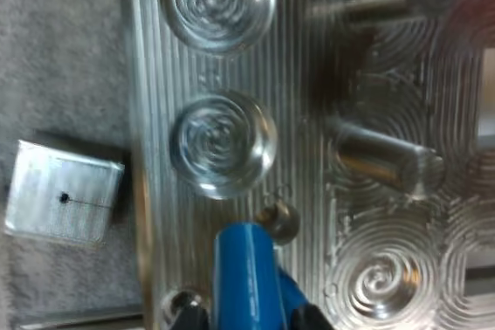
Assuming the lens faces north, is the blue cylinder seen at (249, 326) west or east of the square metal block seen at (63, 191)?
east
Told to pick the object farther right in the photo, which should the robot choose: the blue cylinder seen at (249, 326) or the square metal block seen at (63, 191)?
the blue cylinder
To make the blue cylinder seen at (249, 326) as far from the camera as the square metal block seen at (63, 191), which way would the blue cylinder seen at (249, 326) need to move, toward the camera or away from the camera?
away from the camera
